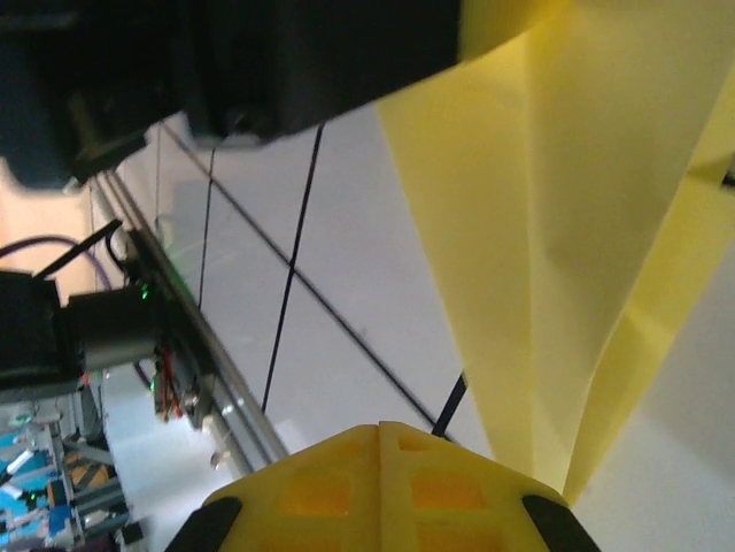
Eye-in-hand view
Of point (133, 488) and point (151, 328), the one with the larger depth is point (133, 488).
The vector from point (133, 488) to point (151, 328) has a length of 18in.
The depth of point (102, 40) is 3in.
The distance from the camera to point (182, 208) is 12in.
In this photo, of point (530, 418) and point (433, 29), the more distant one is point (530, 418).
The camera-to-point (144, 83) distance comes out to 3in.
